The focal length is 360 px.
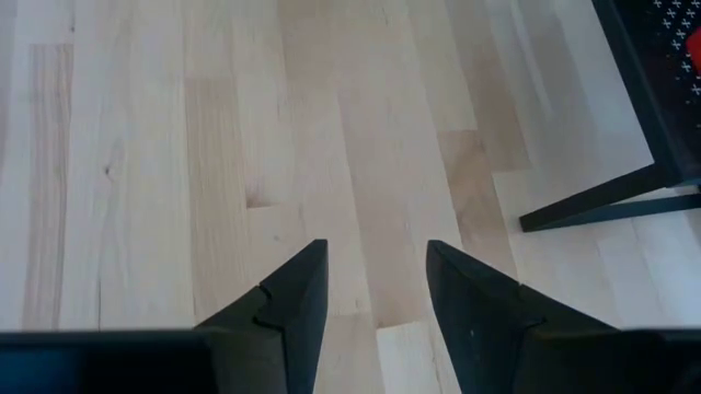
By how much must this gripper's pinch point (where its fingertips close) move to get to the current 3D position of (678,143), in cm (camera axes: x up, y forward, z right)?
(4.8, 9.0, 17.6)

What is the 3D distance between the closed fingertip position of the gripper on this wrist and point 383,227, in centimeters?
21.2

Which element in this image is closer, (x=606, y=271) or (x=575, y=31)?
(x=606, y=271)

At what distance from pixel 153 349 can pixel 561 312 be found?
0.212ft

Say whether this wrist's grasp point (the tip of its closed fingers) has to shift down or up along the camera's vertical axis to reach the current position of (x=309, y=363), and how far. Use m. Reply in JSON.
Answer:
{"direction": "down", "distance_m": 0.019}

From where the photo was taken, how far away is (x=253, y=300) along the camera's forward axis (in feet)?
0.22

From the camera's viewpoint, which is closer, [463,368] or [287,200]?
[463,368]

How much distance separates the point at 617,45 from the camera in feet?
0.74

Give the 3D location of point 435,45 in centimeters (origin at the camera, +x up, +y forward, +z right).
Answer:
(16.4, 38.5, 9.4)

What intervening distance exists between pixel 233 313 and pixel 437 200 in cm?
29.3

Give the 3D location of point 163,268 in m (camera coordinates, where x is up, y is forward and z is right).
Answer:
(-0.058, 0.283, -0.148)

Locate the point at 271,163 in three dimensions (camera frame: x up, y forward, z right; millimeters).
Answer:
(29, 320, -70)

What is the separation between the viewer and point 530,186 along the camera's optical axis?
1.166ft

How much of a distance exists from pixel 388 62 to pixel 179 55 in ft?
0.67

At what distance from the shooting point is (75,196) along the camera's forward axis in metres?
0.29

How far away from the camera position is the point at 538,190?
35.5 centimetres

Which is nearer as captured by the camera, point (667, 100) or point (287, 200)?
point (667, 100)

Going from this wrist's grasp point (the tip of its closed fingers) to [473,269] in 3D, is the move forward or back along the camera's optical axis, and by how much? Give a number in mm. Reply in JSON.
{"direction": "back", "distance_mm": 26}

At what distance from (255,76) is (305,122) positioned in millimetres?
66

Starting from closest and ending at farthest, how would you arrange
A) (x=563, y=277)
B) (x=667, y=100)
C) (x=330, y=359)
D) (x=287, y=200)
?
(x=667, y=100) → (x=330, y=359) → (x=287, y=200) → (x=563, y=277)

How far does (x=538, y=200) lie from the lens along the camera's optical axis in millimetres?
352

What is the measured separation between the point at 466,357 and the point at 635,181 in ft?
0.71

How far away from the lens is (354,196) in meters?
0.32

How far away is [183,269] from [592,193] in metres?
0.32

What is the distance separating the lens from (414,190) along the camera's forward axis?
1.097 ft

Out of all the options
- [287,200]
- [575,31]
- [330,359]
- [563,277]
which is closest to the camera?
[330,359]

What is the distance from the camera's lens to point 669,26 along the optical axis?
0.22 m
